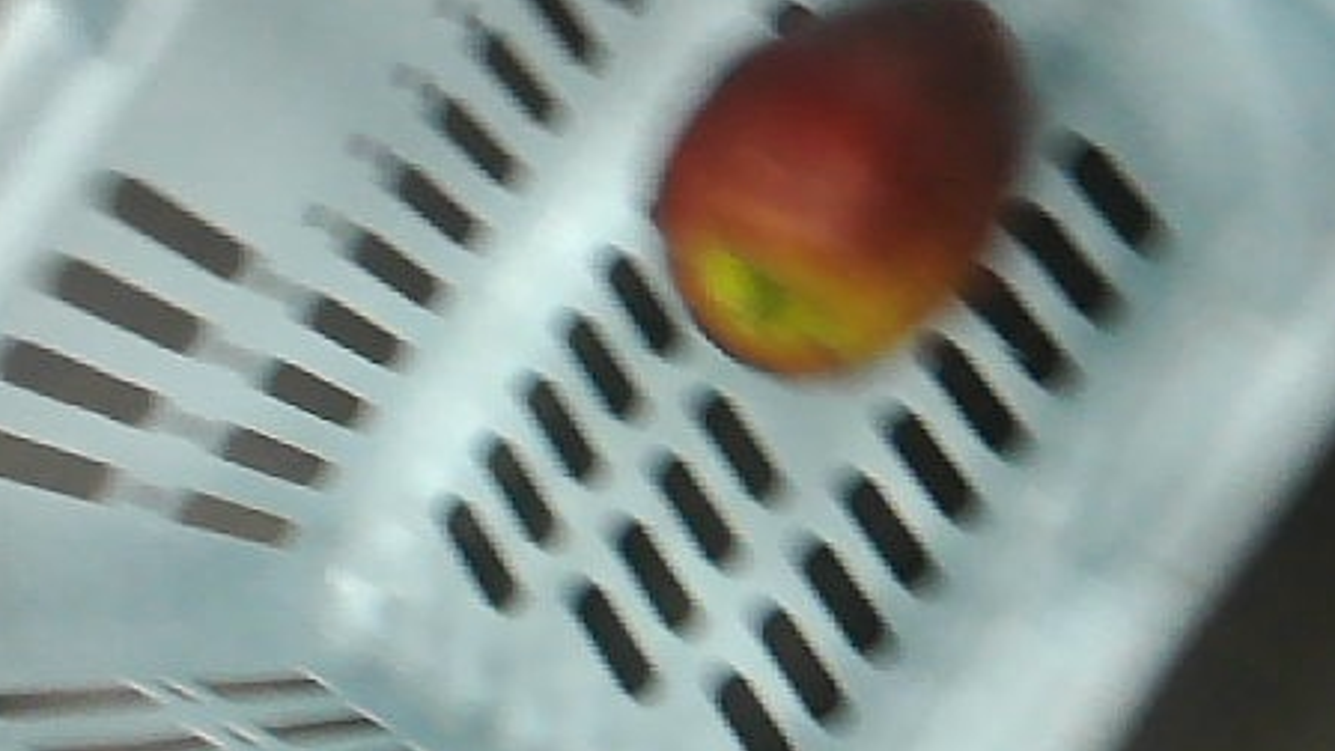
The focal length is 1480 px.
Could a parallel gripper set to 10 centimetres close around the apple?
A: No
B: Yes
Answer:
B
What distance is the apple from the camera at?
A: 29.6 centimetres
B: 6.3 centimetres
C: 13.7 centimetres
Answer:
A
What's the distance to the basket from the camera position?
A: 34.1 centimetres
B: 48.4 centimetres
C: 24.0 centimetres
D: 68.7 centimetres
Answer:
A
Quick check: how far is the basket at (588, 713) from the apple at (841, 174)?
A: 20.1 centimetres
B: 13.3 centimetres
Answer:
B
